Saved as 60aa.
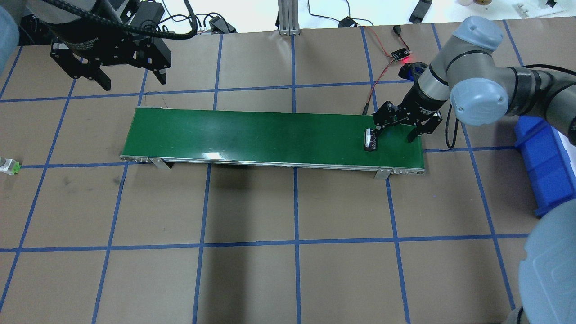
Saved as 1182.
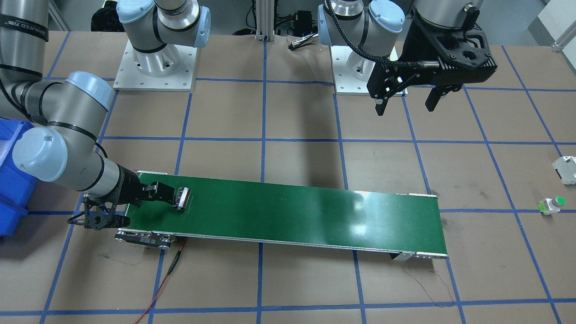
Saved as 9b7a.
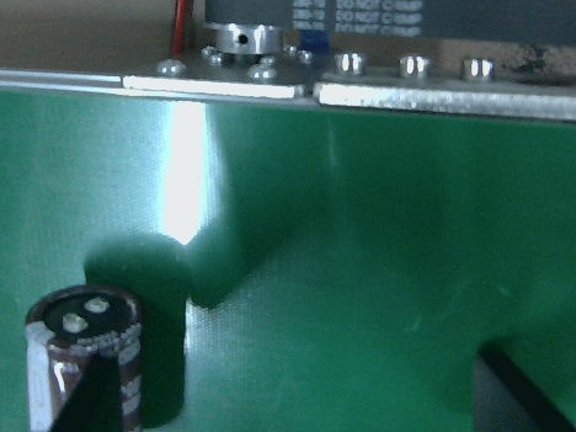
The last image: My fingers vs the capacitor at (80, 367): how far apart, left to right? 5.3 centimeters left
